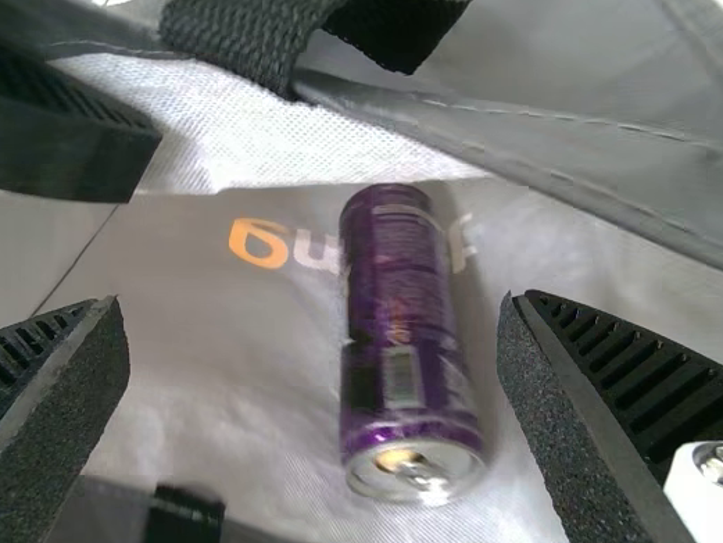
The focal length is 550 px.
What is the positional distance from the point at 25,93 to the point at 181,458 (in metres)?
0.136

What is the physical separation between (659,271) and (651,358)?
242 mm

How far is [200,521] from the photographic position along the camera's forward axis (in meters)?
0.182

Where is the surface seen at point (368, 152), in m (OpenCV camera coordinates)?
(0.002, -0.031, 0.140)

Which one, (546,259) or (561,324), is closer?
(561,324)

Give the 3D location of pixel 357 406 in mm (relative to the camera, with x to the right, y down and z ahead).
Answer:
(-2, 52, 212)

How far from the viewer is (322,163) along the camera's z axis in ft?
0.481

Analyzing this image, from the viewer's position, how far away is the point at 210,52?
102 millimetres

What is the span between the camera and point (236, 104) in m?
0.141

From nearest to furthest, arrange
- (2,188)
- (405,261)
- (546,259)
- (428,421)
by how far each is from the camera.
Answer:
(2,188) → (428,421) → (405,261) → (546,259)

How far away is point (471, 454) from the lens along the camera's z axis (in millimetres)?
205

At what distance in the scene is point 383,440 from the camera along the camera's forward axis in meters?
0.199

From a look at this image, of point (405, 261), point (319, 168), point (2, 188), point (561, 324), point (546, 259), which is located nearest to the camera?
point (561, 324)

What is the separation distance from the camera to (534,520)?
200 mm

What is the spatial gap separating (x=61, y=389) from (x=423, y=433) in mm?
138

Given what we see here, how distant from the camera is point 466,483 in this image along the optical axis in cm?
21.9

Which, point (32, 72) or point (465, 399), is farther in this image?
point (465, 399)

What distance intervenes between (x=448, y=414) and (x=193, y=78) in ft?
0.465

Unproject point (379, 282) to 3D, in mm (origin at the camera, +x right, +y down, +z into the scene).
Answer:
(8, 5, 250)

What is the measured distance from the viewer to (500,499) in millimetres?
215

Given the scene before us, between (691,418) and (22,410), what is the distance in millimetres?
93

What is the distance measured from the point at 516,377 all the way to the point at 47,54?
0.435 ft
